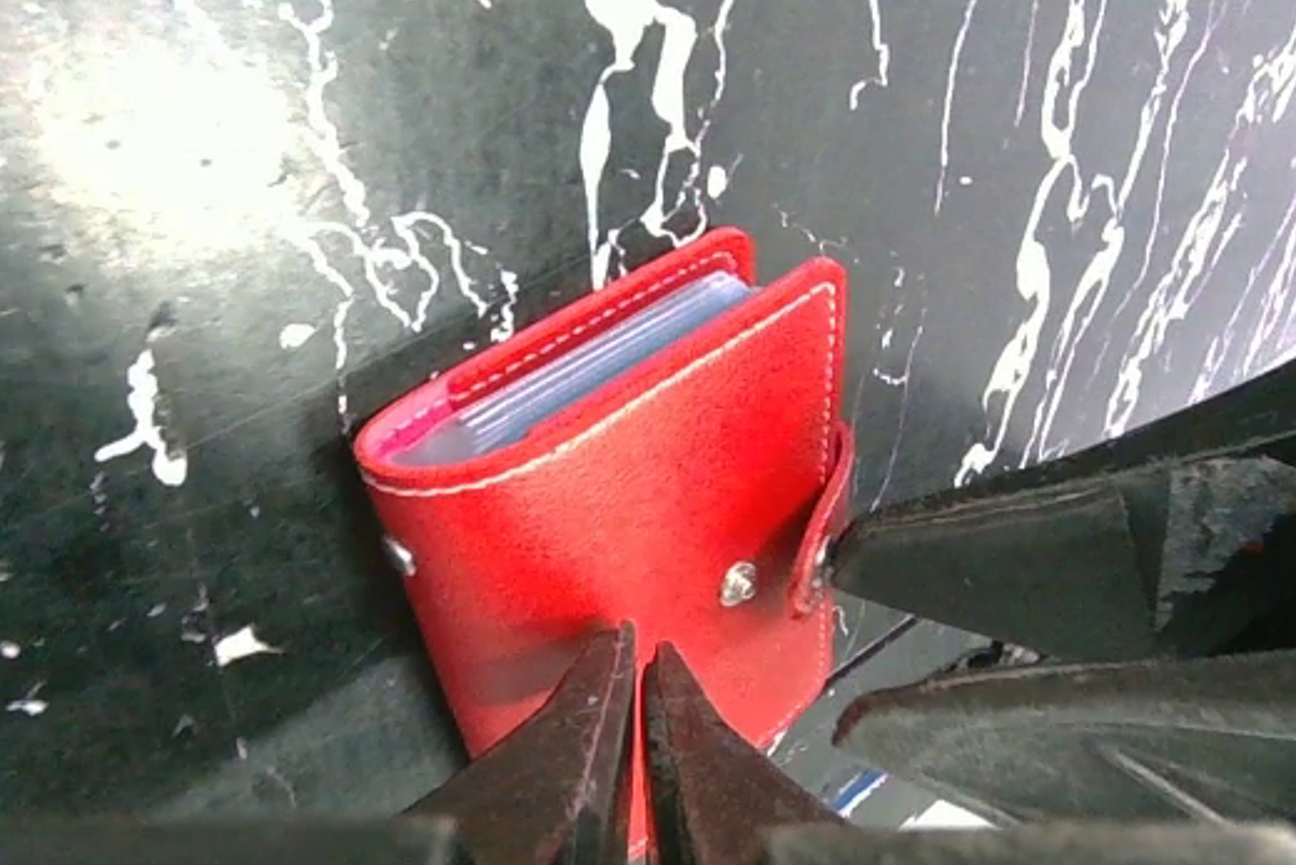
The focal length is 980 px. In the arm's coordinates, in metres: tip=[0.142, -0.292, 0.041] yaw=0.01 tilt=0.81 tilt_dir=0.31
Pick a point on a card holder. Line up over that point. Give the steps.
Card holder: at (619, 527)
Spot straight below the gripper: (526, 581)
Gap right in the picture ≈ 0.001 m
Gap up in the picture ≈ 0.023 m
Picture right, in the arm's axes = (cos(yaw), sin(yaw)) = (cos(0.01), sin(0.01)) = (1.000, 0.010)
Picture up, in the arm's axes = (-sin(yaw), cos(yaw)) = (-0.010, 1.000)
Move = gap right × picture right + gap up × picture up = 0.001 × (1.000, 0.010) + 0.023 × (-0.010, 1.000) = (0.001, 0.023) m
Target = tip + move = (0.142, -0.292) + (0.001, 0.023) = (0.143, -0.269) m
Distance to move = √(0.001² + 0.023²) = 0.023 m
Lined up already (within 0.02 m)? 0.023 ≥ 0.02, so no
